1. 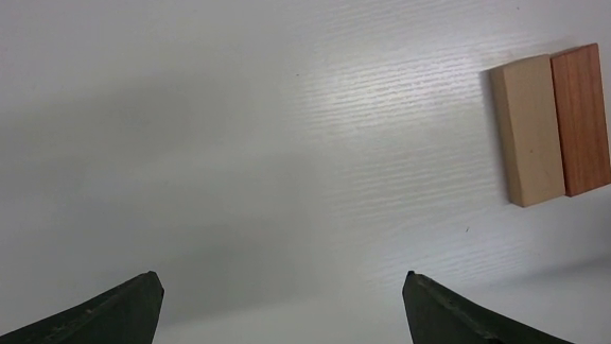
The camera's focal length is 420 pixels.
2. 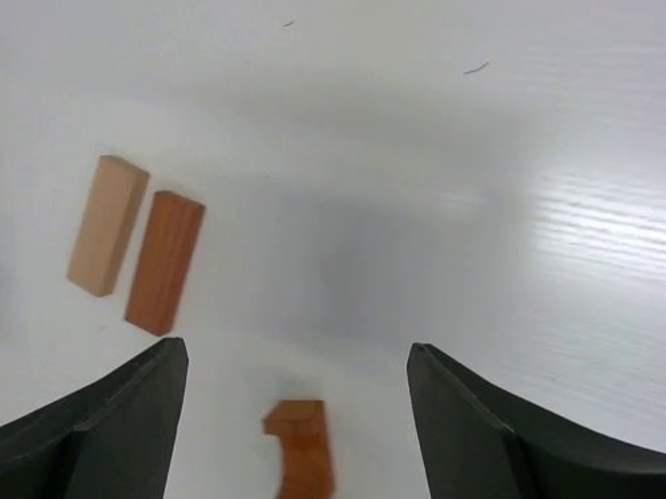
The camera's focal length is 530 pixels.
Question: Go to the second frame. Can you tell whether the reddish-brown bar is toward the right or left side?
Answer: left

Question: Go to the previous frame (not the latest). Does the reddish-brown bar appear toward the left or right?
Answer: right

